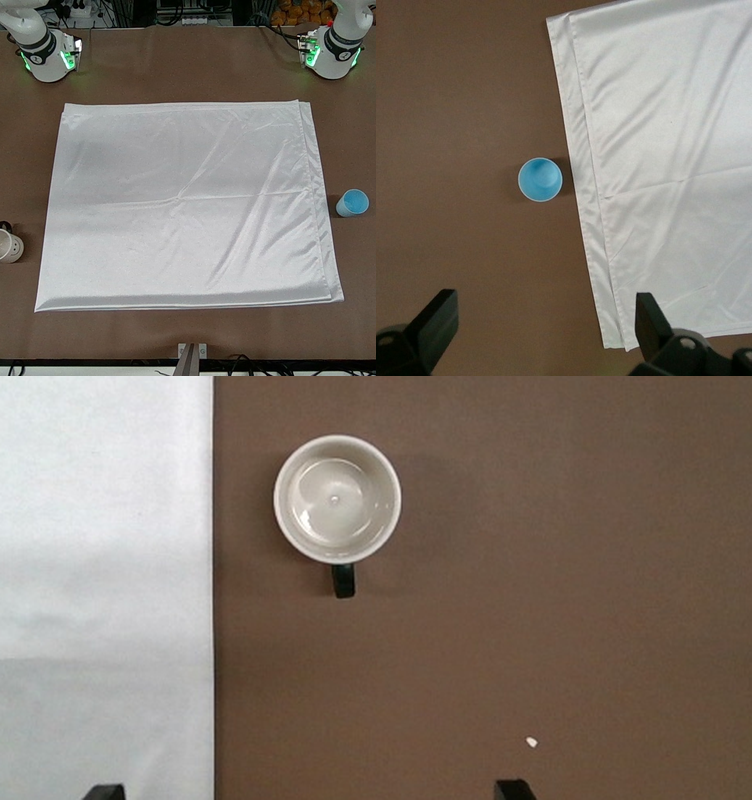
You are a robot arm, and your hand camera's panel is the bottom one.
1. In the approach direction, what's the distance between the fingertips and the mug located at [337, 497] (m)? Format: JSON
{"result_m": 0.392}
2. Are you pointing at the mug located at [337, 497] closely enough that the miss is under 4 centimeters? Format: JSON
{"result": false}
